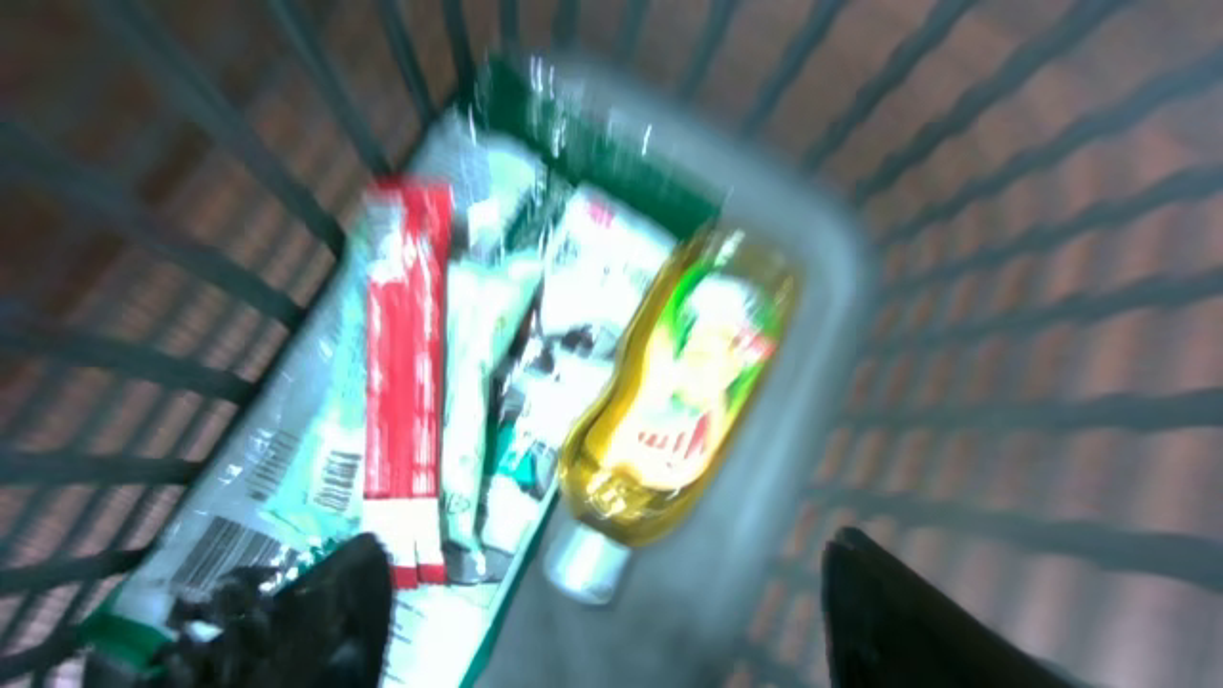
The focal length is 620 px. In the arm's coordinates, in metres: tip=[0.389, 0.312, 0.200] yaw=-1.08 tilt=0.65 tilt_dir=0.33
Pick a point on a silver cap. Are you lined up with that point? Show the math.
Silver cap: pixel (583, 557)
Spot straight below the gripper: (560, 498)
Error right in the picture ≈ 0.011 m
Error up in the picture ≈ -0.023 m
Picture right, in the arm's axes = (cos(yaw), sin(yaw)) = (cos(-1.08), sin(-1.08)) = (0.471, -0.882)
Picture up, in the arm's axes = (-sin(yaw), cos(yaw)) = (0.882, 0.471)
Move = error right × picture right + error up × picture up = 0.011 × (0.471, -0.882) + (-0.023) × (0.882, 0.471) = (-0.015, -0.021) m
Goal = tip + move = (0.389, 0.312) + (-0.015, -0.021) = (0.374, 0.291) m
Length of the move = √((-0.015)² + (-0.021)²) = 0.026 m
Lined up (within 0.02 m)? 0.026 ≥ 0.02, so no
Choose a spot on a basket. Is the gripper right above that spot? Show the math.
Basket: pixel (1004, 123)
Spot straight below the gripper: (560, 498)
Error right in the picture ≈ 0.154 m
Error up in the picture ≈ 0.137 m
Picture right, in the arm's axes = (cos(yaw), sin(yaw)) = (cos(-1.08), sin(-1.08)) = (0.471, -0.882)
Picture up, in the arm's axes = (-sin(yaw), cos(yaw)) = (0.882, 0.471)
Move = error right × picture right + error up × picture up = 0.154 × (0.471, -0.882) + 0.137 × (0.882, 0.471) = (0.193, -0.071) m
Goal = tip + move = (0.389, 0.312) + (0.193, -0.071) = (0.582, 0.241) m
Length of the move = √(0.193² + (-0.071)²) = 0.206 m
Lined up (within 0.02 m)? 0.206 ≥ 0.02, so no
